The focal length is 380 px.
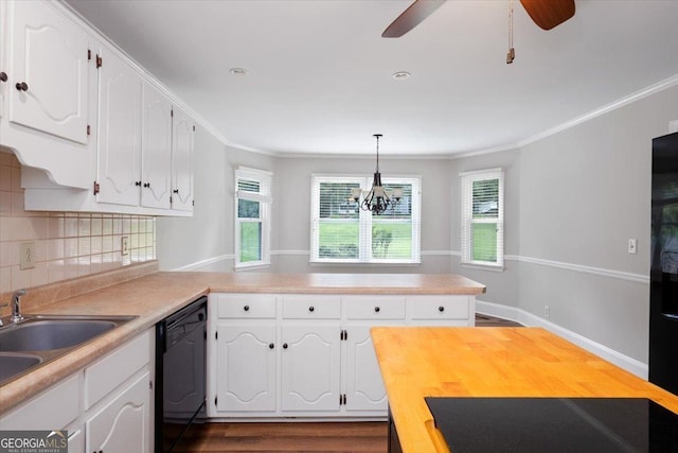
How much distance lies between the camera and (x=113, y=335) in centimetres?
142

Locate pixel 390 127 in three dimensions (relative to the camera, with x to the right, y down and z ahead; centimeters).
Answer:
(58, -111, 428)

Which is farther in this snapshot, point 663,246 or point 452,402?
point 663,246

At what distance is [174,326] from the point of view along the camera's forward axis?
1912 mm

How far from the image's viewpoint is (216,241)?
4.64 meters

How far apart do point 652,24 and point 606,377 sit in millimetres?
2097

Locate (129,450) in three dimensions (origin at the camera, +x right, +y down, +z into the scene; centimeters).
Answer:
(-86, 91, 155)

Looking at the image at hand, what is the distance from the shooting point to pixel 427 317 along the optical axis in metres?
2.47

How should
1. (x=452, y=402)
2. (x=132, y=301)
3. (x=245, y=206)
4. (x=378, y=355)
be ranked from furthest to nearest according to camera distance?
(x=245, y=206) > (x=132, y=301) > (x=378, y=355) > (x=452, y=402)

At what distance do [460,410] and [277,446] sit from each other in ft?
5.98

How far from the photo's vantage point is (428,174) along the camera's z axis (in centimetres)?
614

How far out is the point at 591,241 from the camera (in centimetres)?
378

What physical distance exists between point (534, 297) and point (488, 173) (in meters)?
1.85

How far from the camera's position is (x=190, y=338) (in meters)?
2.12

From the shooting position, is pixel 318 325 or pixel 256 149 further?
pixel 256 149

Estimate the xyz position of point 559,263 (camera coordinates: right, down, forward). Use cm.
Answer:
(251, 42, 431)

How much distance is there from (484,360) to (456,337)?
0.75ft

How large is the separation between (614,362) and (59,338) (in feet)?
13.8

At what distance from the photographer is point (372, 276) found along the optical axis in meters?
2.93

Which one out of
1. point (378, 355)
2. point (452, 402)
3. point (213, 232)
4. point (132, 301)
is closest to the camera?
point (452, 402)

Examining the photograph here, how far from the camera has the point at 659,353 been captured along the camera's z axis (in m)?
2.23

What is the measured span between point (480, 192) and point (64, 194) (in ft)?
17.2

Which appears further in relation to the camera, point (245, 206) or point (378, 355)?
point (245, 206)
